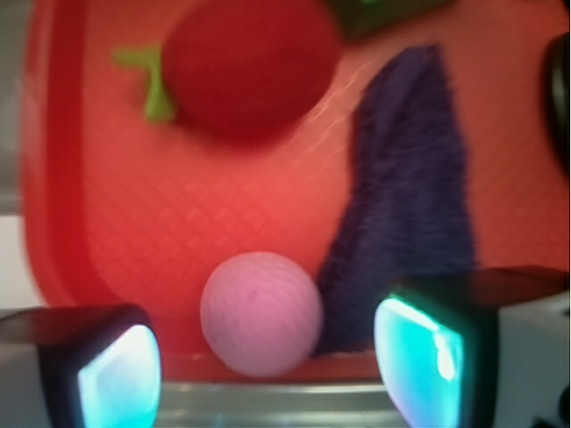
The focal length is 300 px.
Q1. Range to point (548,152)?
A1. about 0.118 m

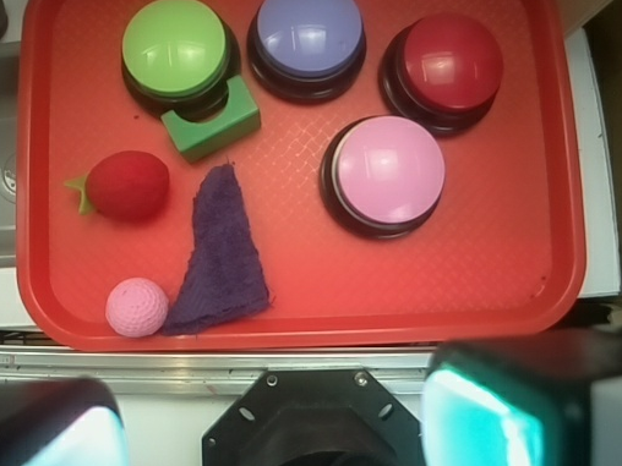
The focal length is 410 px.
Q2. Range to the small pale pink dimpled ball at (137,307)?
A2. about 0.247 m

